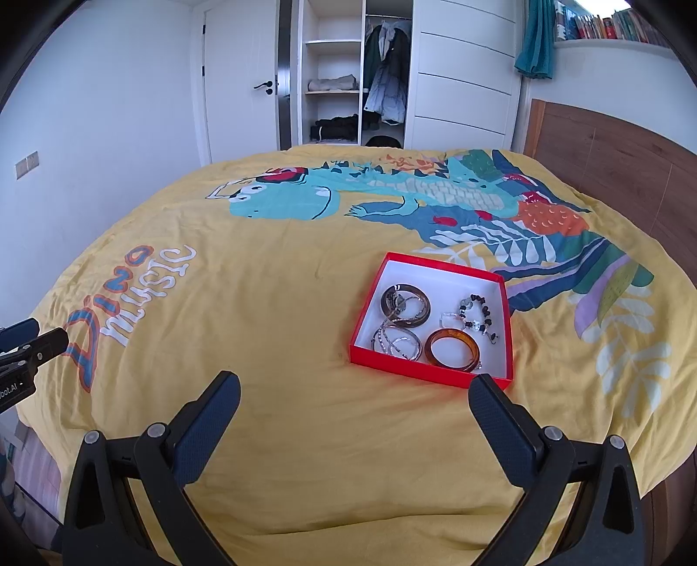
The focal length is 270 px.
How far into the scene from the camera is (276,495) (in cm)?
20.3

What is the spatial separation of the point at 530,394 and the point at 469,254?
0.31 metres

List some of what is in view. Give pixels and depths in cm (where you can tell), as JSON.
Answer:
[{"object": "red shallow box", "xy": [436, 266], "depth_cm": 44.0}, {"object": "dark brown bangle", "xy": [405, 306]}, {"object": "wooden headboard", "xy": [610, 157]}, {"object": "amber bangle", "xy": [453, 349]}, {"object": "white door", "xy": [244, 87], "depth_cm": 151.8}, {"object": "open wardrobe", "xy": [349, 87], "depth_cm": 134.5}]

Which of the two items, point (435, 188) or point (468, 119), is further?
point (468, 119)

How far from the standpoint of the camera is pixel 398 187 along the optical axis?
2.590 feet

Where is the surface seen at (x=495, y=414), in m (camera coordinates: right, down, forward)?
(0.051, 0.043, 0.081)

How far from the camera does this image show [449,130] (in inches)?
54.71

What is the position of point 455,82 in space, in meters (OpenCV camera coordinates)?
(0.616, -1.310, 1.168)

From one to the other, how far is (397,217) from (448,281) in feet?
0.81

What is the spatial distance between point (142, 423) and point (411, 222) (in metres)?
0.64

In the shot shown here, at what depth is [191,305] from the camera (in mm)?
394

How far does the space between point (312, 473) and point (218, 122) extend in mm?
2617

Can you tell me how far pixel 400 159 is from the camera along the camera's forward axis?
108.3 centimetres

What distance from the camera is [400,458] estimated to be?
23.8 cm

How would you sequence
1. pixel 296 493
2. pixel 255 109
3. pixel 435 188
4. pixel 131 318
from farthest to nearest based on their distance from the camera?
pixel 255 109 > pixel 435 188 > pixel 131 318 > pixel 296 493

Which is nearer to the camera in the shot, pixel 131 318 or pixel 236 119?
pixel 131 318

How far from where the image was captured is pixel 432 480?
8.55 inches

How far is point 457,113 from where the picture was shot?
1.31m
